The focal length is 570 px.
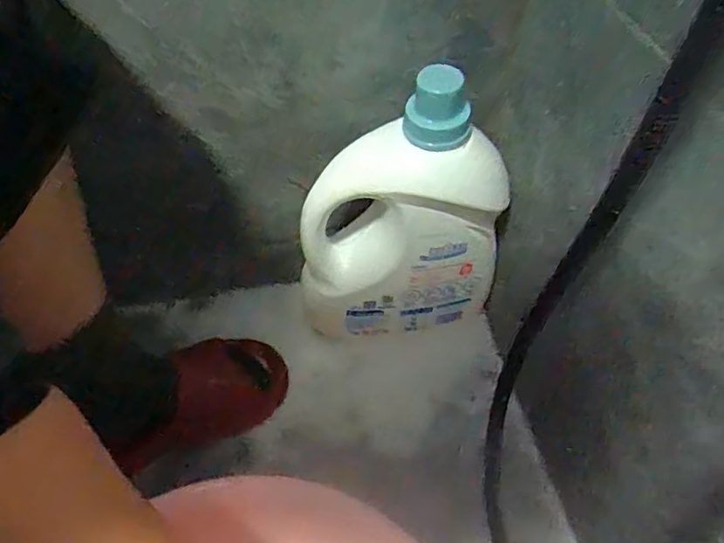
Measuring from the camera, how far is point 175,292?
2.208 feet

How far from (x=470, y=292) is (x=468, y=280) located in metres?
0.025

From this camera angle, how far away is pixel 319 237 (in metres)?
0.568

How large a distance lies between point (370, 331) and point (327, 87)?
0.893ft

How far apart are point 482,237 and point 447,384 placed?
0.169 meters

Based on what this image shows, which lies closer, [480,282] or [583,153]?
[583,153]

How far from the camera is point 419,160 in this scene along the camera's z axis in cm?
49.8

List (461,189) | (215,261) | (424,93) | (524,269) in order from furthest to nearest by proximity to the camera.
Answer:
(215,261)
(524,269)
(461,189)
(424,93)

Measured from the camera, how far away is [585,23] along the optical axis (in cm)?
45.1

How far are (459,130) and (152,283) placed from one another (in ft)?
1.325

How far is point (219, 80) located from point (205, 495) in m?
0.343

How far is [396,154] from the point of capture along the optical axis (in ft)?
1.647

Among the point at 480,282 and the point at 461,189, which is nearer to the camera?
the point at 461,189

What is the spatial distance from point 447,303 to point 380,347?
0.298 ft

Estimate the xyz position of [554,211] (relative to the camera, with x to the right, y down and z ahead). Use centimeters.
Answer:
(17.7, -5.5, 52.5)

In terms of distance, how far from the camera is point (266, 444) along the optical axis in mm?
595

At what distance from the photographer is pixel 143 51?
0.457 metres

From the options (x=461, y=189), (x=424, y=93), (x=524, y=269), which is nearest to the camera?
(x=424, y=93)

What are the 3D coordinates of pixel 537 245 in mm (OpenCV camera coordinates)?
(174, -25, 562)

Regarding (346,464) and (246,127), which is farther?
(346,464)

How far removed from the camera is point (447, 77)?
17.95 inches

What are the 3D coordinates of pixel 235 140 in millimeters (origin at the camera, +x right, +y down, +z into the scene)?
(-122, -126, 547)

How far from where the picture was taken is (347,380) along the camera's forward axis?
630 millimetres
